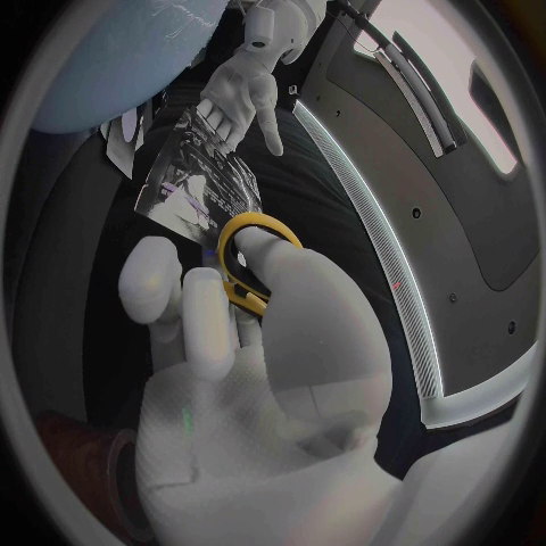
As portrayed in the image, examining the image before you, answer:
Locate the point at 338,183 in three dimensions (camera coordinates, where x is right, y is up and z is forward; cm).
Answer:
(77.0, 78.6, 148.5)

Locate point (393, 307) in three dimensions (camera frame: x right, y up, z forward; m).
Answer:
(1.082, -0.245, 1.064)

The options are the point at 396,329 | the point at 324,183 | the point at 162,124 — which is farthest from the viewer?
the point at 324,183

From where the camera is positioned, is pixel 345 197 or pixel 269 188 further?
pixel 345 197

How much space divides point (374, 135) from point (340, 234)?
1049 millimetres

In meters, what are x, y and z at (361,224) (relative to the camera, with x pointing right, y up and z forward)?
(0.933, 0.387, 1.355)

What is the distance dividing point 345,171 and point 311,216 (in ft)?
3.192

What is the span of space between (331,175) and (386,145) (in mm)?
653

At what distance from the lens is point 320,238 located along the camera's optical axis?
942 millimetres

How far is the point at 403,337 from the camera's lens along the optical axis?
0.971 metres

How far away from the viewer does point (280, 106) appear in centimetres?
192.8

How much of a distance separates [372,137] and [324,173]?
0.640 meters

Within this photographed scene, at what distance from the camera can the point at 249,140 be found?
103.6 cm

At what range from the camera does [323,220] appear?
1.044 m

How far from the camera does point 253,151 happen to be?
0.987 m

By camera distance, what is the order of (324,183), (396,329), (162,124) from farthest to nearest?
(324,183), (396,329), (162,124)

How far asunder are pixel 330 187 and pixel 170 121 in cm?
147.0

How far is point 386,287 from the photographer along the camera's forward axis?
1.131 metres

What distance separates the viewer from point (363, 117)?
116.7 cm

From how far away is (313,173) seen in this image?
1.279m

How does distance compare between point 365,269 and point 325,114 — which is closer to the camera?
point 365,269

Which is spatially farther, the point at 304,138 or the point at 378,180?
the point at 304,138

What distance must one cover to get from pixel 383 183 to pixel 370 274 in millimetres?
756
